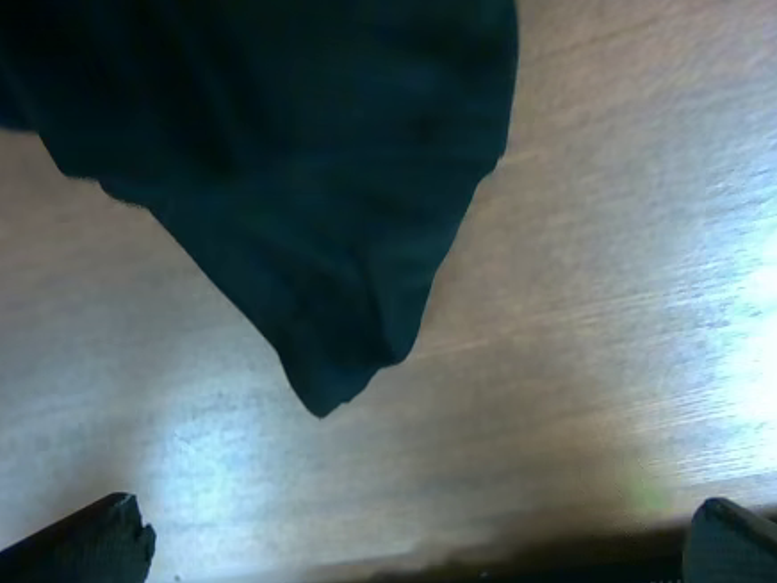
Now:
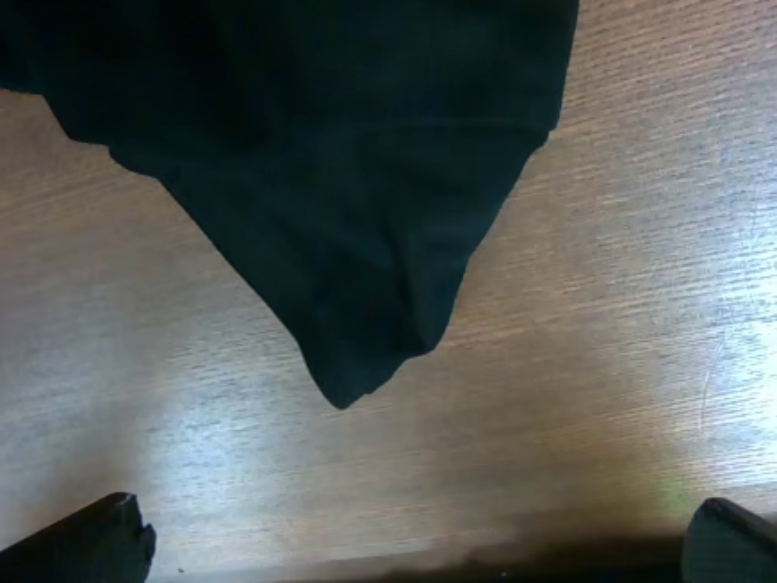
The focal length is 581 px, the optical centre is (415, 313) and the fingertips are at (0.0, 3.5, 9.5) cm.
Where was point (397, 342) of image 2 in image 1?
[369, 354]
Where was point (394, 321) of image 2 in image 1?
[366, 335]
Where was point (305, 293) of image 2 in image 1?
[284, 310]
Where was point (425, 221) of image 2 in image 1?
[386, 242]
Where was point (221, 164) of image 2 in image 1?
[203, 194]
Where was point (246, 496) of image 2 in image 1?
[237, 504]
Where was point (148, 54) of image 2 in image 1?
[133, 97]
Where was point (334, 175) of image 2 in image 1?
[303, 201]
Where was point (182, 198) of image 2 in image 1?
[170, 225]
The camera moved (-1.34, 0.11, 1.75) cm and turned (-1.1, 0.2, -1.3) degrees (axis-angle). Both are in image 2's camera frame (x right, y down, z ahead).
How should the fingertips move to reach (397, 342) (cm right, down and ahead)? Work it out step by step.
Match in image 1: (369, 354)
Lens distortion: small
With the camera's turn undone = (369, 354) rotated by (1.1, -0.2, 1.3) degrees = (366, 342)
Disparity in x = 366 - 397 = -31 px
Pixels from centre = 366 - 415 = -49 px
Depth = (focal length · move right - pixels from centre · move ahead) / disparity = (581 · (-1.34) - (-49) · 1.75) / (-31) = (-778.54 - (-85.75)) / (-31) = -692.79 / (-31) = 22.3 cm
Right of the camera = (x - centre x) · depth / focal length = (397 - 415) · 22.3 / 581 = -0.7 cm
Down from the camera = (y - centre y) · depth / focal length = (342 - 313) · 22.3 / 581 = 1.1 cm
From the fingertips = (right, down, depth) - fingertips = (-0.7, 1.1, 22.3) - (0.0, 3.5, 9.5) = (-0.7, -2.4, 12.8) cm
If I closed now, would that point be between the fingertips? no
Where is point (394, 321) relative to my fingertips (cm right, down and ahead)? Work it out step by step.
Match in image 1: (366, 335)
Lens distortion: small
With the camera's turn undone = (366, 335) rotated by (1.1, -0.2, 1.3) degrees = (364, 323)
Disparity in x = 364 - 394 = -30 px
Pixels from centre = 364 - 415 = -51 px
Depth = (focal length · move right - pixels from centre · move ahead) / disparity = (581 · (-1.34) - (-51) · 1.75) / (-30) = (-778.54 - (-89.25)) / (-30) = -689.29 / (-30) = 23.0 cm
Right of the camera = (x - centre x) · depth / focal length = (394 - 415) · 23.0 / 581 = -0.8 cm
Down from the camera = (y - centre y) · depth / focal length = (321 - 313) · 23.0 / 581 = 0.3 cm
From the fingertips = (right, down, depth) - fingertips = (-0.8, 0.3, 23.0) - (0.0, 3.5, 9.5) = (-0.8, -3.2, 13.5) cm
If I closed now, would that point be between the fingertips? no
